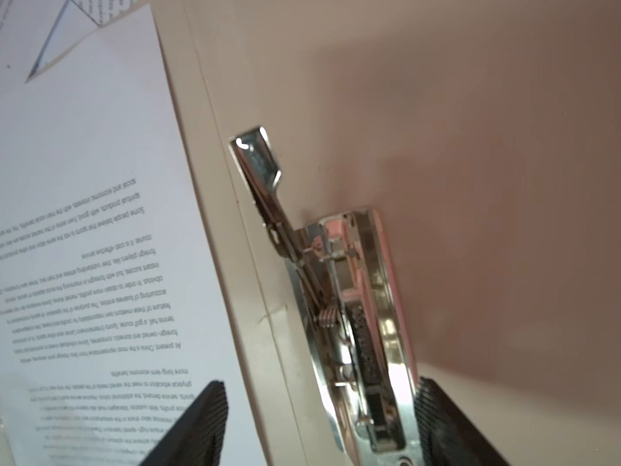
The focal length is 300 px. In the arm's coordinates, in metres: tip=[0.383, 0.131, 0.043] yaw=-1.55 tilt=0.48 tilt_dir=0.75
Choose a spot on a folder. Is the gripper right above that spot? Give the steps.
Folder: at (551, 147)
Going straight down, the gripper lands at: (327, 372)
Gap right in the image ≈ 0.068 m
Gap up in the image ≈ 0.074 m
Image right, in the arm's axes = (cos(yaw), sin(yaw)) = (cos(-1.55), sin(-1.55)) = (0.021, -1.000)
Image up, in the arm's axes = (-sin(yaw), cos(yaw)) = (1.000, 0.021)
Move = gap right × image right + gap up × image up = 0.068 × (0.021, -1.000) + 0.074 × (1.000, 0.021) = (0.075, -0.066) m
Target = tip + move = (0.383, 0.131) + (0.075, -0.066) = (0.458, 0.065) m
Distance to move = √(0.075² + (-0.066)²) = 0.100 m
Lined up (within 0.02 m)? 0.100 ≥ 0.02, so no
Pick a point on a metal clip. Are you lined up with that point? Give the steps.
Metal clip: at (349, 313)
Going straight down, the gripper lands at: (327, 372)
Gap right in the image ≈ 0.008 m
Gap up in the image ≈ 0.023 m
Image right, in the arm's axes = (cos(yaw), sin(yaw)) = (cos(-1.55), sin(-1.55)) = (0.021, -1.000)
Image up, in the arm's axes = (-sin(yaw), cos(yaw)) = (1.000, 0.021)
Move = gap right × image right + gap up × image up = 0.008 × (0.021, -1.000) + 0.023 × (1.000, 0.021) = (0.023, -0.008) m
Target = tip + move = (0.383, 0.131) + (0.023, -0.008) = (0.406, 0.123) m
Distance to move = √(0.023² + (-0.008)²) = 0.024 m
Lined up (within 0.02 m)? 0.024 ≥ 0.02, so no
